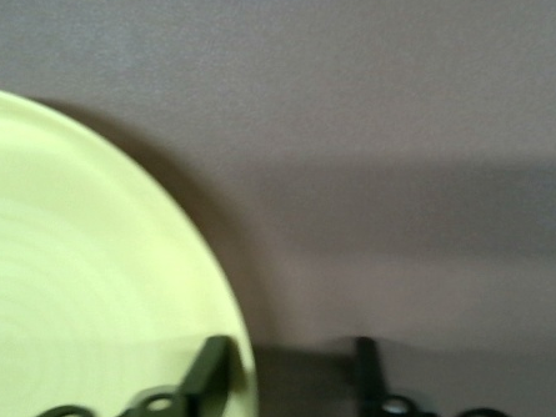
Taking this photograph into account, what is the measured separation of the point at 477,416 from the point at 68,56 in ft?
0.49

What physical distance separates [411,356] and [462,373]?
1.7 centimetres

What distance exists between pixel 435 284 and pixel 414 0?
8.5cm

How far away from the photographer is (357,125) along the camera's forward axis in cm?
14.3

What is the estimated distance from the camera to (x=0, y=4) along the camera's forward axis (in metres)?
0.15

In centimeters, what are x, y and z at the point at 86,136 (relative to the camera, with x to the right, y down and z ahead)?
(-5.2, -2.0, 13.8)

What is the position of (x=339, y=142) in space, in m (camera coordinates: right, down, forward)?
(0.019, -0.020, 0.145)

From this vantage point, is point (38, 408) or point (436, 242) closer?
point (436, 242)

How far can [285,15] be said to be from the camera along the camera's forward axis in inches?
5.55

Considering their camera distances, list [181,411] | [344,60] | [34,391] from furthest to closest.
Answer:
[34,391], [344,60], [181,411]

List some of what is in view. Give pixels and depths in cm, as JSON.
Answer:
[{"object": "yellow plate", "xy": [51, 291], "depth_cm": 16.0}]

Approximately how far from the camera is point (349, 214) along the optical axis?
0.484ft

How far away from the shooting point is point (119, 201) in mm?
150

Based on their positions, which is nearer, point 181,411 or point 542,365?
point 181,411

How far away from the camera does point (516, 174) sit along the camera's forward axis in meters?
0.14

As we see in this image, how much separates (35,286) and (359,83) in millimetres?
119

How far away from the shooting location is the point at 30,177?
153 mm

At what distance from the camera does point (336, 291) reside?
152 mm
